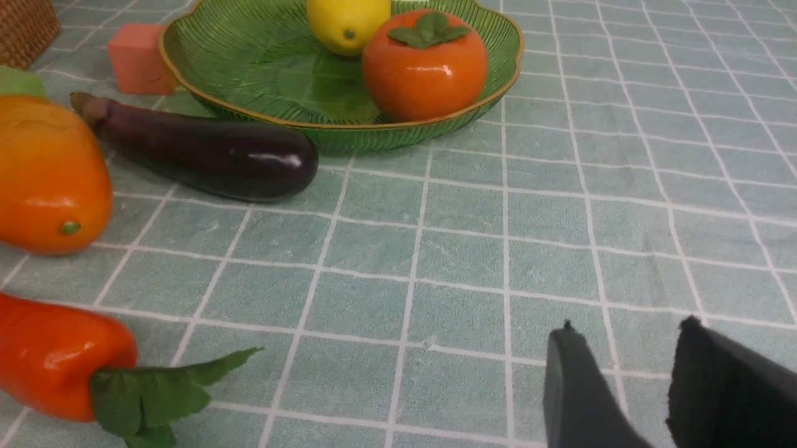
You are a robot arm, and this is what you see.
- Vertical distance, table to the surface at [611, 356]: 0 millimeters.
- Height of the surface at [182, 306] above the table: 0 millimeters.
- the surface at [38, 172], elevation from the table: 51 millimeters.
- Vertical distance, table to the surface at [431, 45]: 59 millimeters.
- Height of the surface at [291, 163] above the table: 31 millimeters.
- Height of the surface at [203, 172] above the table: 22 millimeters.
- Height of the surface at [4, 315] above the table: 34 millimeters.
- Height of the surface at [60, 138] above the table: 52 millimeters.
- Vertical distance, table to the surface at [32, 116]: 54 millimeters.
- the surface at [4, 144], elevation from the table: 58 millimeters.
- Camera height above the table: 211 millimeters.
